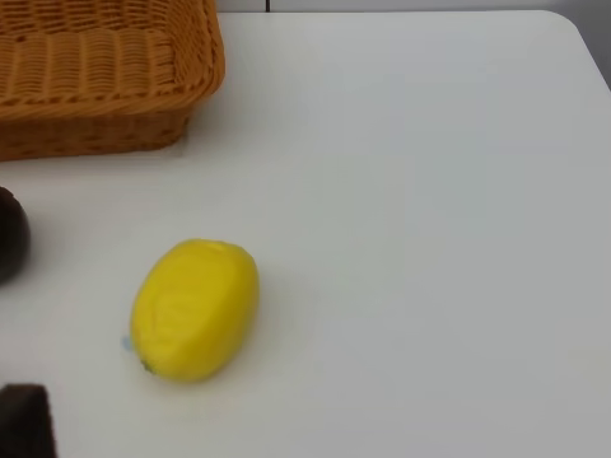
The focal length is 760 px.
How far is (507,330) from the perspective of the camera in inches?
17.94

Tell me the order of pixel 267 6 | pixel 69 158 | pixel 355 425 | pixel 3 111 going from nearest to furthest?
pixel 355 425 → pixel 3 111 → pixel 69 158 → pixel 267 6

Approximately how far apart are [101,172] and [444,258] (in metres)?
0.244

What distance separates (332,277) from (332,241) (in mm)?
31

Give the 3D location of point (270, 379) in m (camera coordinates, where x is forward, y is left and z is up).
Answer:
(0.429, 0.019, -0.084)

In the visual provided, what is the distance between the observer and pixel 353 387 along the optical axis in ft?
1.402

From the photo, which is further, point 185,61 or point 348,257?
point 185,61

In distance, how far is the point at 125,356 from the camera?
43.8cm

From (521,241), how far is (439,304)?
0.263 ft

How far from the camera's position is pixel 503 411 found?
0.419m

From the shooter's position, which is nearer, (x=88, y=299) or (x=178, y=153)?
(x=88, y=299)

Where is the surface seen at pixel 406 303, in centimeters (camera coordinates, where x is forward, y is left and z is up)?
(46.7, -6.2, -4.5)

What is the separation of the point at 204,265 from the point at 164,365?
5.7 cm

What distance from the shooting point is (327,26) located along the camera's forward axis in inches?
26.42

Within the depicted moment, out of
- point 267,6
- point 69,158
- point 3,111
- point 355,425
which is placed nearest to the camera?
point 355,425

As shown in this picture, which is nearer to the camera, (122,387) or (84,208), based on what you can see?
(122,387)

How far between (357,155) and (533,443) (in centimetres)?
23.9

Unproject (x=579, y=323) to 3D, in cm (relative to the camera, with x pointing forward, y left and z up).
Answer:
(46.0, -16.4, -5.7)

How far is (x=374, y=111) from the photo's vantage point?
592 mm

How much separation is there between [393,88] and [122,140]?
0.219 metres

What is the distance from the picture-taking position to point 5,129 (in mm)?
489

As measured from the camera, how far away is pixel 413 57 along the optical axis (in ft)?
2.105

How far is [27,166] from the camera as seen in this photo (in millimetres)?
541
